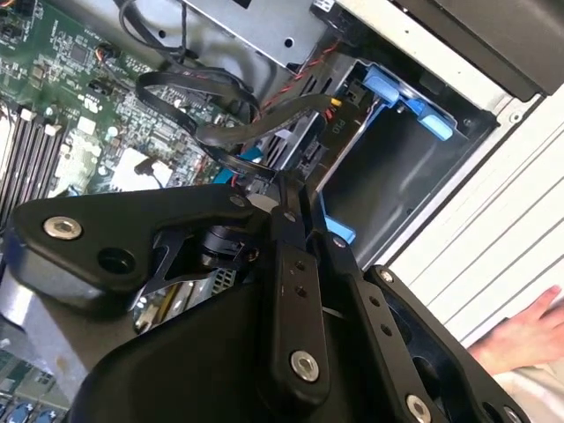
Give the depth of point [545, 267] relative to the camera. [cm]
Depth: 38.3 cm.
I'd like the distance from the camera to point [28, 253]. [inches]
The camera is 2.5 in from point [28, 253].
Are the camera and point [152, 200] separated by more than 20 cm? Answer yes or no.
no
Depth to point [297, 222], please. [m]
Close to 0.121 m.
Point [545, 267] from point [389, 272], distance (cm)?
The distance is about 36.9 cm.
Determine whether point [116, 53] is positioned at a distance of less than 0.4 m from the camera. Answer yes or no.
yes
